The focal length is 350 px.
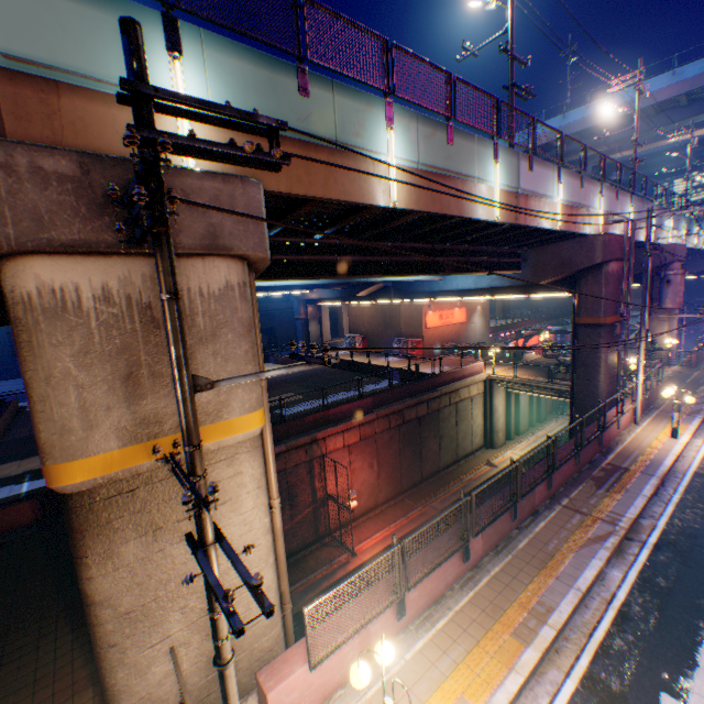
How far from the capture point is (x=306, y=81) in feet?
24.2

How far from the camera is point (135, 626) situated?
223 inches

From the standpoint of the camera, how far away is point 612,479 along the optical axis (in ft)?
41.4

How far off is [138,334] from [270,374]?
220 cm

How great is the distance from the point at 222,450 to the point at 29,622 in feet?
23.3

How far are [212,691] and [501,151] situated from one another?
1632 centimetres

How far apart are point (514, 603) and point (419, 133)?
39.1ft

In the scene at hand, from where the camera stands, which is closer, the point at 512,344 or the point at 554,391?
the point at 554,391

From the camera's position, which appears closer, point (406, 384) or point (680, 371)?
point (406, 384)

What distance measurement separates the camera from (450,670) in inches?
263

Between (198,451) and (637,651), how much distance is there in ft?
30.4

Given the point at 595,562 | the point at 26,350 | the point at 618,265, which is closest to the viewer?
the point at 26,350

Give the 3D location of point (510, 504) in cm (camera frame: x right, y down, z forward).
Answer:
(441, 422, 976)

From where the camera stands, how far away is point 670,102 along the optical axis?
36.9 m

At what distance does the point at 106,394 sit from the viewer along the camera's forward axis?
5102 millimetres

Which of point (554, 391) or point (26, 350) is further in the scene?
point (554, 391)

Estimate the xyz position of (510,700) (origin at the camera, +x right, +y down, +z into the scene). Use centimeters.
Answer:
(279, 610, 617)

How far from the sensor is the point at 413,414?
2317 centimetres

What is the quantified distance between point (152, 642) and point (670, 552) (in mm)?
12321

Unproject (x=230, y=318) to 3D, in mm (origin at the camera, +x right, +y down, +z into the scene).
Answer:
(-2116, -584, 6129)

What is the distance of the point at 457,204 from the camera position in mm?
10945

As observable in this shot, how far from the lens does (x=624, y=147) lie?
45.8 m

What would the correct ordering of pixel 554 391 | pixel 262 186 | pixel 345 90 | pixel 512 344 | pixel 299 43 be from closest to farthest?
1. pixel 262 186
2. pixel 299 43
3. pixel 345 90
4. pixel 554 391
5. pixel 512 344
